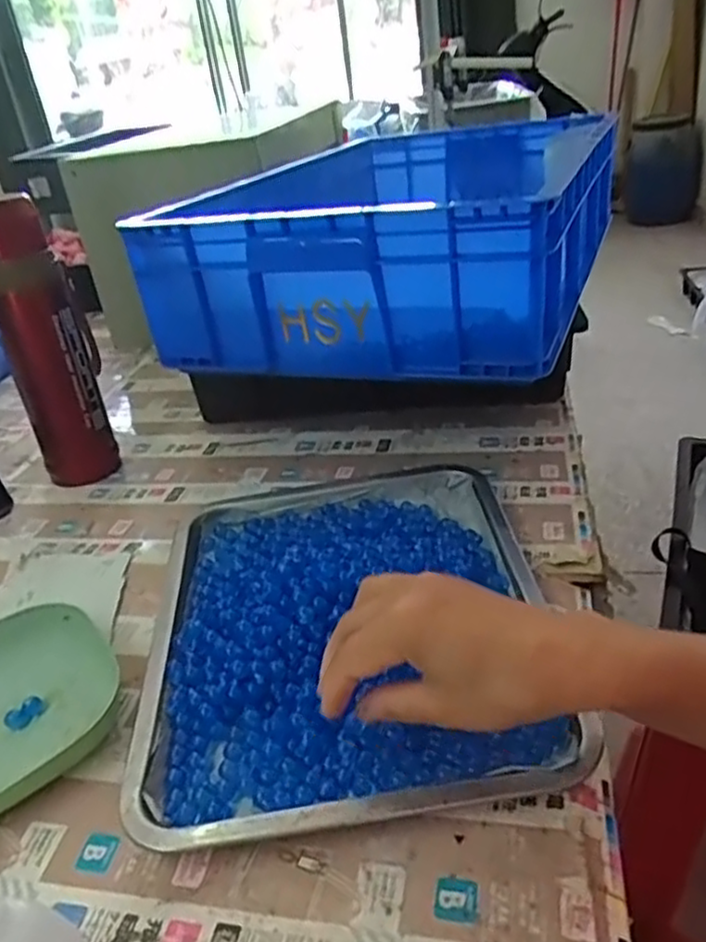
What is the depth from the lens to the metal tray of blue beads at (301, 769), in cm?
48.8
